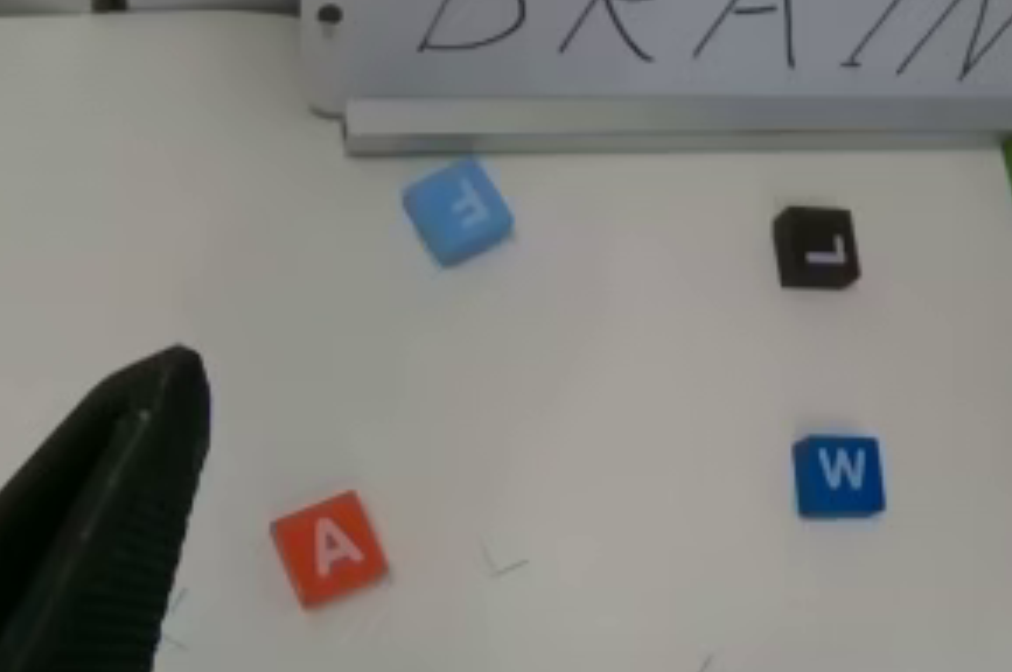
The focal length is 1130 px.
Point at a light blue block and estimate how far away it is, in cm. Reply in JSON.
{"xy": [460, 211], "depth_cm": 41.7}
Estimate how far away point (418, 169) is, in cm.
43.4
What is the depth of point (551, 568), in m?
0.406
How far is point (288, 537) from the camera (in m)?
0.371
